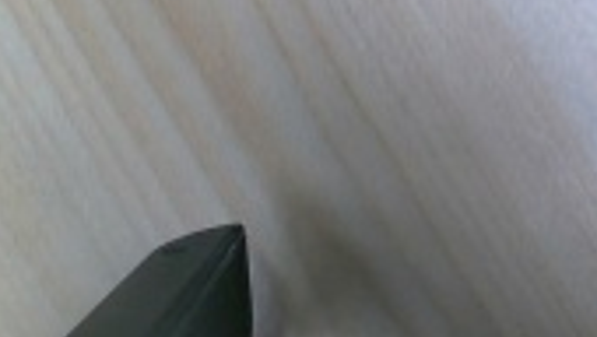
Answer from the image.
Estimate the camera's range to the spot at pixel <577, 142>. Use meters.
0.099 m.
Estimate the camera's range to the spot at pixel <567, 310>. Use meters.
0.100 m.
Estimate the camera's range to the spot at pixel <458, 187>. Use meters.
0.103 m.
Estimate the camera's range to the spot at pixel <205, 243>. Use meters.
0.089 m.
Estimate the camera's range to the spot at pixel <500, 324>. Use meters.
0.103 m.
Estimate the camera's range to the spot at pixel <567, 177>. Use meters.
0.099 m.
